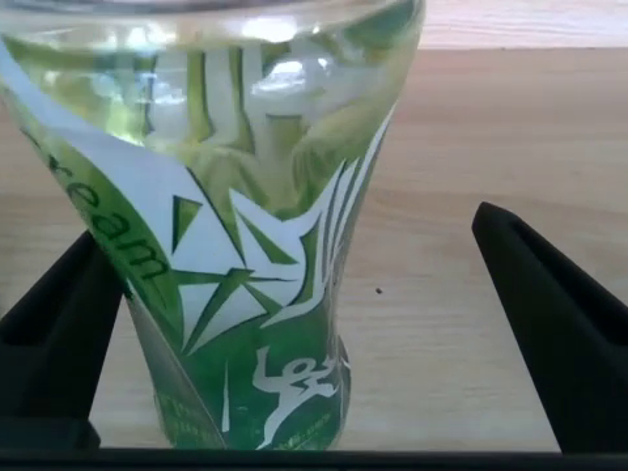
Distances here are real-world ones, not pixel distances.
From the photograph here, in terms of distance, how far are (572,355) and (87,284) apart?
0.096 meters

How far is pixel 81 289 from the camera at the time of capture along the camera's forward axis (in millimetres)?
84

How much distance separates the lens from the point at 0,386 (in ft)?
0.205

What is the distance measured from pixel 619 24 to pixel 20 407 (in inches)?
19.76

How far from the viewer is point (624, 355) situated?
0.253 feet

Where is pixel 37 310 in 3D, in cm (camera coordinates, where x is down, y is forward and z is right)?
(1.4, 7.7, -5.2)

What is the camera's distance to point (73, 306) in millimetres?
79

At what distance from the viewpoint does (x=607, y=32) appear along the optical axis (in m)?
0.396

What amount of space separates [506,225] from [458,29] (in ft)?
1.097

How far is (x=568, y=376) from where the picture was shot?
0.086 meters

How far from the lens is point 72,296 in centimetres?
8.2

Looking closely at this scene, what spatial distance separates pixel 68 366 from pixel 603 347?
96 mm

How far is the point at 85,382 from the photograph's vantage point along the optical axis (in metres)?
0.082

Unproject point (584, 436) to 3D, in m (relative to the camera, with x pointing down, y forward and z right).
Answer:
(0.037, 0.082, 0.049)

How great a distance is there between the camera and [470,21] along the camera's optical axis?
38.0 cm

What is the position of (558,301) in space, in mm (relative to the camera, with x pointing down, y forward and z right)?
(13, 89, 48)
